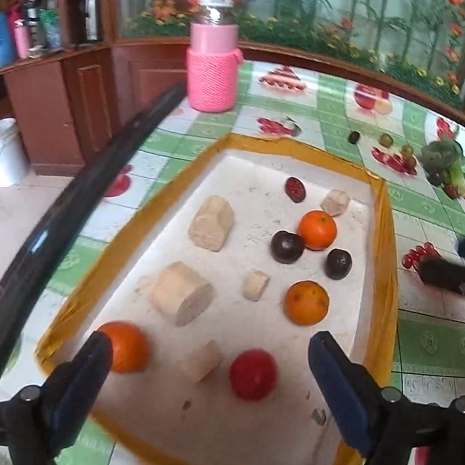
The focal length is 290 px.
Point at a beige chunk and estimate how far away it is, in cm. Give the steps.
Position in the image: (181, 294)
Edges: (163, 314), (198, 273)
Apparent size = √((198 − 163)² + (314 − 273)²) = 54 px
Real size ≈ 3.5 cm
Depth = focal length × real size / apparent size = 290 × 3.5 / 54 = 18.8 cm
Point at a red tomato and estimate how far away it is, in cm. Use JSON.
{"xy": [253, 371], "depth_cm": 15.2}
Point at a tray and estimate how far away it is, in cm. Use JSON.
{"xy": [261, 449], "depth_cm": 14.2}
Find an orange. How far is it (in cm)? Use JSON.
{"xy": [307, 302], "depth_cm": 18.3}
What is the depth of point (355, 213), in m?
0.28
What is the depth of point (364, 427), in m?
0.06
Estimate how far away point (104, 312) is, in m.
0.19
